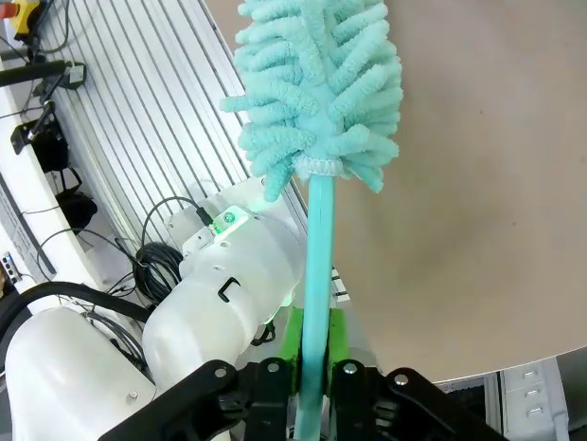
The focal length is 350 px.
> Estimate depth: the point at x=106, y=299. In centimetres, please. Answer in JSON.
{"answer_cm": 37.8}
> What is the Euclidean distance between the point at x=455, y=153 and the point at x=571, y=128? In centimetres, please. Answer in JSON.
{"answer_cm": 10.5}
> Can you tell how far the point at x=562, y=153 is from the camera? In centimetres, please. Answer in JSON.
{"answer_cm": 21.6}
